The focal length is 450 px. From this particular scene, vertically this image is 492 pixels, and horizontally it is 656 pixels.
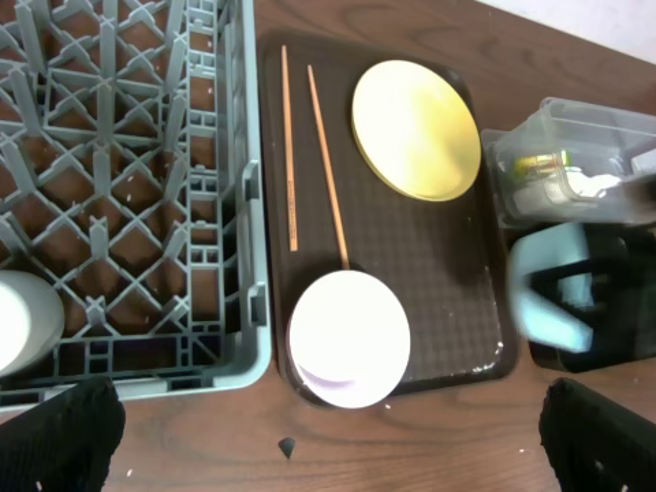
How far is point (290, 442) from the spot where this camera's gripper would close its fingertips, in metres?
0.335

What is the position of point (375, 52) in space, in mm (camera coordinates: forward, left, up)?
(555, -59, 242)

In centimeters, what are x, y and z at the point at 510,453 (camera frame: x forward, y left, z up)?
(49.4, -20.4, -23.2)

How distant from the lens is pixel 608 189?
66.5 centimetres

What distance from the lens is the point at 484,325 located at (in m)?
0.521

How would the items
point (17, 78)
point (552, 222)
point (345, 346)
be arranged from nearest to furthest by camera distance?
point (17, 78)
point (345, 346)
point (552, 222)

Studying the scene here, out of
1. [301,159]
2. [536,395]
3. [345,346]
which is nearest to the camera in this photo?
[345,346]

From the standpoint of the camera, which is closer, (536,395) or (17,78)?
(17,78)

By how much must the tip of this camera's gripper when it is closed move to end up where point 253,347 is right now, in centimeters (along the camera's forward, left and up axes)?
(21.9, 5.1, -3.8)

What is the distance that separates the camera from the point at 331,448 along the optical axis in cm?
41.1

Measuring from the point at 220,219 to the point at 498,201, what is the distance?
0.369 m

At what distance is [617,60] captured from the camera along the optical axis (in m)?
0.820

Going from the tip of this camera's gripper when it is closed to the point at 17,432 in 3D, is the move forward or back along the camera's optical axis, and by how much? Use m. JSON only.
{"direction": "back", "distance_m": 0.025}

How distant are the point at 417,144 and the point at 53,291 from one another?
41.1 cm

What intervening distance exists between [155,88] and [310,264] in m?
0.221

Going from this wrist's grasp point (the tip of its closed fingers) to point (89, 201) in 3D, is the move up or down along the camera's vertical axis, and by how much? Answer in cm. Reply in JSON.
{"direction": "up", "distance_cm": 7.0}

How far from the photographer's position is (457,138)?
56.5 cm

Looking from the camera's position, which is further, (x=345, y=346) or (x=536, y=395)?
(x=536, y=395)

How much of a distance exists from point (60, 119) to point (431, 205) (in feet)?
1.279

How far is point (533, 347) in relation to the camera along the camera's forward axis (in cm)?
54.4

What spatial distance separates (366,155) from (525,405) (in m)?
0.346

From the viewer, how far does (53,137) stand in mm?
369

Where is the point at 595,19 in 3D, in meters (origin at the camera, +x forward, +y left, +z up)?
(0.747, -0.453, 0.383)

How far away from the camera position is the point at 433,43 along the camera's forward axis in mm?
616

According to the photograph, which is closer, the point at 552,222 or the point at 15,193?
the point at 15,193

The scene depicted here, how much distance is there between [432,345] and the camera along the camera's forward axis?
484 mm

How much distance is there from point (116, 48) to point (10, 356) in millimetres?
295
